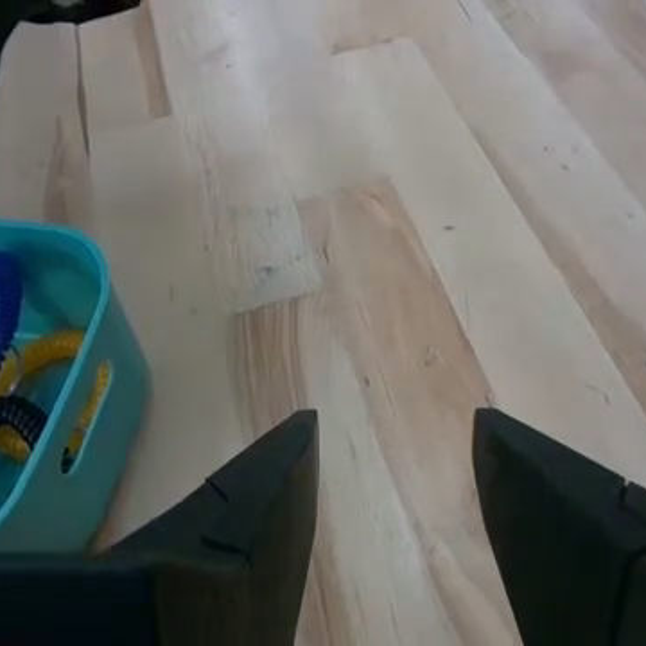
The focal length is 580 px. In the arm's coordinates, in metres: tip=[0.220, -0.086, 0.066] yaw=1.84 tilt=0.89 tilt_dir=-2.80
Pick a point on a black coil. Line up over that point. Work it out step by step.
Black coil: at (11, 411)
Spot straight below the gripper: (401, 526)
Offset right in the image: about -0.120 m
Offset up in the image: about 0.031 m
Image right, in the arm's axes = (cos(yaw), sin(yaw)) = (cos(1.84), sin(1.84)) = (-0.266, 0.964)
Image up, in the arm's axes = (-sin(yaw), cos(yaw)) = (-0.964, -0.266)
Move = offset right * image right + offset up * image up = -0.120 * (-0.266, 0.964) + 0.031 * (-0.964, -0.266) = (0.002, -0.124) m
Goal = tip + move = (0.220, -0.086) + (0.002, -0.124) = (0.222, -0.210) m
Distance to move = sqrt(0.002^2 + (-0.124)^2) = 0.124 m
Lined up already (within 0.02 m)? 0.124 >= 0.02, so no
